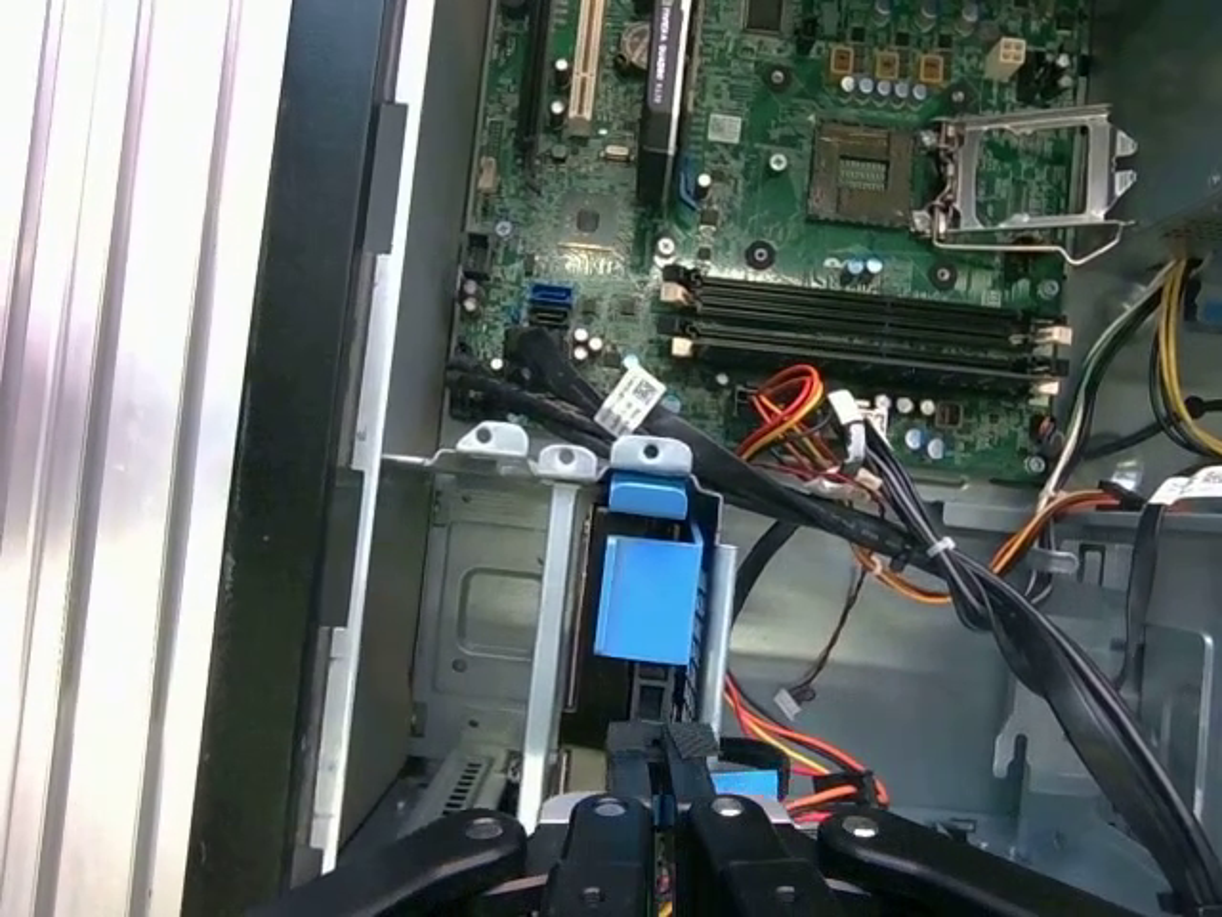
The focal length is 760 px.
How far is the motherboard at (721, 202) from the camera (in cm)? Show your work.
Real size ≈ 23.6 cm
Edges: (474, 172), (1066, 244)
Apparent size = √((1066 - 474)² + (244 - 172)²) = 596 px
Distance from the camera = focal length · real size / apparent size = 760 · 23.6 / 596 = 30.1 cm
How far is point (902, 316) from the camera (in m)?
0.30
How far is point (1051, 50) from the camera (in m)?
0.31
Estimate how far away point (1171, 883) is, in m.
0.19
